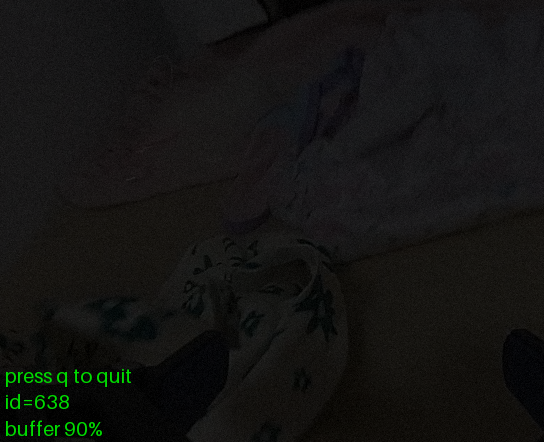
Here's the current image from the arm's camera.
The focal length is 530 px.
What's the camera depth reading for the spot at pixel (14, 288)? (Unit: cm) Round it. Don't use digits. Fifty-seven centimetres.
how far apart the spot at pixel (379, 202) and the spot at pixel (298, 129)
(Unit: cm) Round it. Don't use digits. Sixteen centimetres.
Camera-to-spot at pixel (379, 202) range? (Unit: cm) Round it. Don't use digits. Thirty-four centimetres.
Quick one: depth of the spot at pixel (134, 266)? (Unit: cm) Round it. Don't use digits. Forty-eight centimetres.
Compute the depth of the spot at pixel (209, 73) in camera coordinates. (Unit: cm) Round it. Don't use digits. Seventy-four centimetres.
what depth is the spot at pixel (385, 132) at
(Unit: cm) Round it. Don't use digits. Thirty-eight centimetres.
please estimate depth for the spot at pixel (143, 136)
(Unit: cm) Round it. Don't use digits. Seventy centimetres.
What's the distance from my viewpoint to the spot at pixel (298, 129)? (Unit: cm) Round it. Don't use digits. Forty-seven centimetres.
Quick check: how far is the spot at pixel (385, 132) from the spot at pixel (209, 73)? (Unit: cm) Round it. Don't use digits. Forty-three centimetres.
